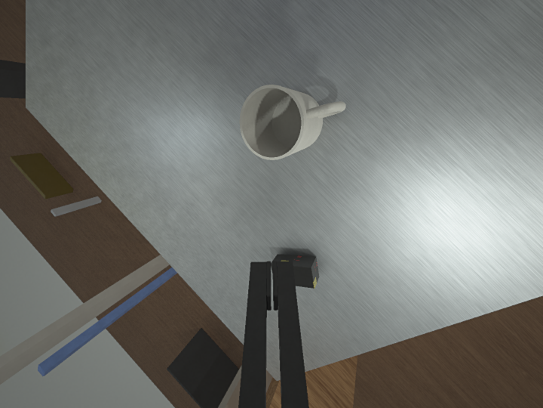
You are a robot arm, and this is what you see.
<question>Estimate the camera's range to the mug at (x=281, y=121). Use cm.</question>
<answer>About 32.5 centimeters</answer>
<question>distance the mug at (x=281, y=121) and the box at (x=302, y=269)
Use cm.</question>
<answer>About 23.3 centimeters</answer>
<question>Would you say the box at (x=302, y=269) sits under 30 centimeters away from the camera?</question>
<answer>No</answer>
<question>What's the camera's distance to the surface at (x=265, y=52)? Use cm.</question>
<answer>About 30.6 centimeters</answer>
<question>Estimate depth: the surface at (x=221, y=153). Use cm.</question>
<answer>About 39.2 centimeters</answer>
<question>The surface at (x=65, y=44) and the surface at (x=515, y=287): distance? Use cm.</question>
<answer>About 87.5 centimeters</answer>
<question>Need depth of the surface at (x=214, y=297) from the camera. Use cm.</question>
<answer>About 54.3 centimeters</answer>
